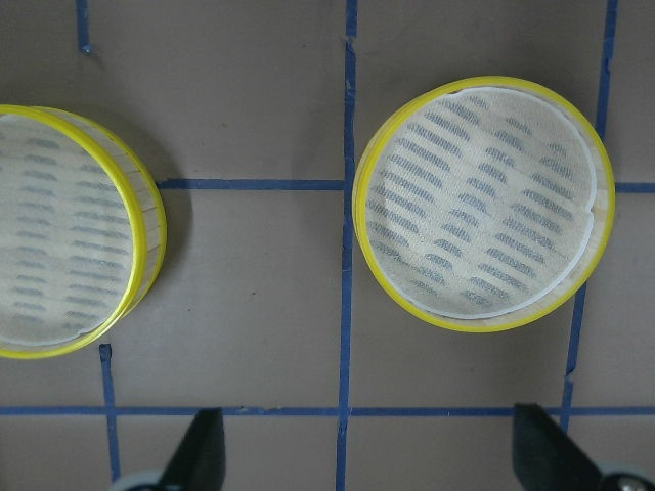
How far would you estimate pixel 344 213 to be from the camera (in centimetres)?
46.3

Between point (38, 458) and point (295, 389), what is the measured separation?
0.959 ft

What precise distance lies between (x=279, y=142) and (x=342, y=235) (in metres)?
0.107

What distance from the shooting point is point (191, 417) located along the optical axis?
50.4cm

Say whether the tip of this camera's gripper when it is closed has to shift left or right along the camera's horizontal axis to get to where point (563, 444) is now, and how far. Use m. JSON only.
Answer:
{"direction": "right", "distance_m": 0.047}

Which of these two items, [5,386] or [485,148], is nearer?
[485,148]

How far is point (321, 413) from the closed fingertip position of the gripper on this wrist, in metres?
0.364

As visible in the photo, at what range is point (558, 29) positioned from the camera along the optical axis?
1.411 ft

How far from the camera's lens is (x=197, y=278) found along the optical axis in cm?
47.3

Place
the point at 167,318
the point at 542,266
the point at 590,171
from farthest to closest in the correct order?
1. the point at 167,318
2. the point at 542,266
3. the point at 590,171

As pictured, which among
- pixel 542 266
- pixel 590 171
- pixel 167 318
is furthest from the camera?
pixel 167 318

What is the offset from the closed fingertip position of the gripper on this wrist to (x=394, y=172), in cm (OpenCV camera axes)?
(4.7, -12.4, 26.8)

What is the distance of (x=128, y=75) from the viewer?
433 mm

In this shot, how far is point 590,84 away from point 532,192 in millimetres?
116

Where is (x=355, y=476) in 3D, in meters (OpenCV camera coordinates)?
(0.028, 0.252, 0.519)

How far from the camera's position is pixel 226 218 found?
46.1 cm

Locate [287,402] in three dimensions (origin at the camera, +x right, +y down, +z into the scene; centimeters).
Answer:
(-4.5, 16.5, 50.0)

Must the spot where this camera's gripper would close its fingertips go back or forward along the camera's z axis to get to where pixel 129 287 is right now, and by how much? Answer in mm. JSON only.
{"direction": "forward", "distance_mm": 242}

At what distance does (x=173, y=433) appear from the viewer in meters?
0.507

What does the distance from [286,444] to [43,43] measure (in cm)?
45.7

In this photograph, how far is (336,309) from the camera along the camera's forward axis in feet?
1.581

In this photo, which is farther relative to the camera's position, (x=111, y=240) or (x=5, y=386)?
(x=5, y=386)

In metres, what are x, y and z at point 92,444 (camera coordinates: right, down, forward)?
(-0.255, 0.214, 0.510)

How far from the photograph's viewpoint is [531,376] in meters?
0.498

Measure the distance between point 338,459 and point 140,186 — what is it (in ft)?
1.139

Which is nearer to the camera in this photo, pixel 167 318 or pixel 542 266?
pixel 542 266

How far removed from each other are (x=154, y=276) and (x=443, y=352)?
29.9 centimetres
